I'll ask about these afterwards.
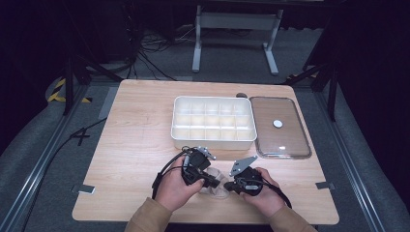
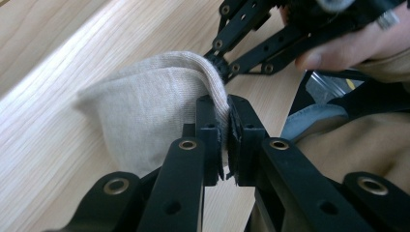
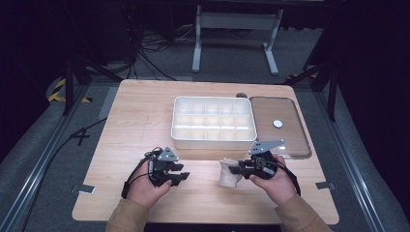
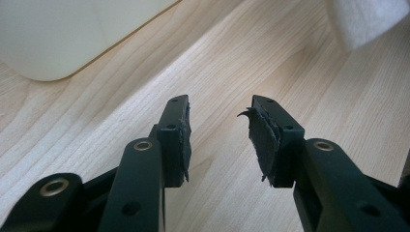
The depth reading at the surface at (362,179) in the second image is 2.4in.
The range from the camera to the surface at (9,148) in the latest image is 5.1in.
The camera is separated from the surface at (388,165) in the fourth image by 6.6in.
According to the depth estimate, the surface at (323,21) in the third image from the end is 4.7in from the camera.
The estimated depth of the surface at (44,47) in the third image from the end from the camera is 5.8in.
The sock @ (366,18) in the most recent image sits 5.4in from the camera.
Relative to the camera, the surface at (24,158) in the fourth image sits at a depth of 5.1in.
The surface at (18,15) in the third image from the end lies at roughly 5.8in from the camera.
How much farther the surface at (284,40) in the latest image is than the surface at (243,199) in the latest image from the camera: 2.5in.
